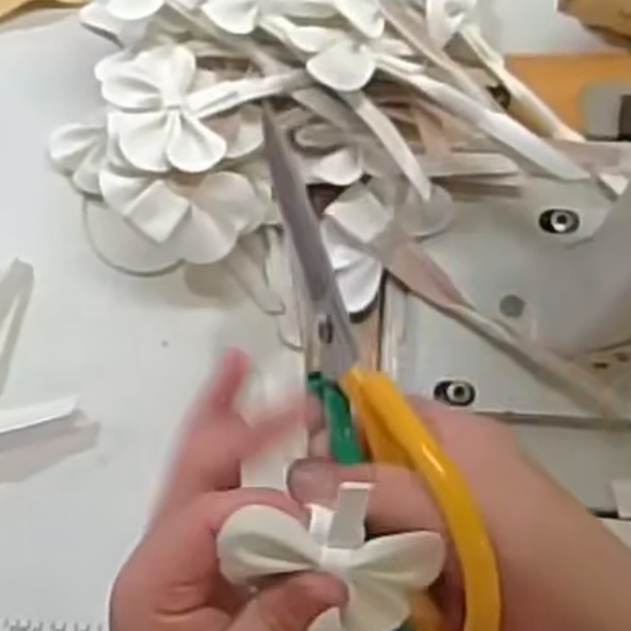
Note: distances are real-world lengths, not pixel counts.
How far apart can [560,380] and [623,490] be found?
5.4 cm

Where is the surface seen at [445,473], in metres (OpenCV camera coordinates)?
(0.041, 0.050, 0.341)

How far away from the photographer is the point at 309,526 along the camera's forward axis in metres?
0.332

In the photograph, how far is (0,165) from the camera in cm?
56.4

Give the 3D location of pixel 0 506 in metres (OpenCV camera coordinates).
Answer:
(-0.141, 0.086, 0.477)

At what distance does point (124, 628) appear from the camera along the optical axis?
0.349 m

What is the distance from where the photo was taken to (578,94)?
0.541m

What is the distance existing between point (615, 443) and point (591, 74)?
18.1 cm

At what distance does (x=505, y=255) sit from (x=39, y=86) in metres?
0.260

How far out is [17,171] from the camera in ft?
1.847

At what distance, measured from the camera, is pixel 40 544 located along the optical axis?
0.468 meters

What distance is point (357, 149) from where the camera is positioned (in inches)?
20.06

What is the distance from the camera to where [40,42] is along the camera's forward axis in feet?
1.959

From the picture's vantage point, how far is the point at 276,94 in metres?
0.503

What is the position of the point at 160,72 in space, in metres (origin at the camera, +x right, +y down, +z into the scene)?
(-0.070, -0.108, 0.502)
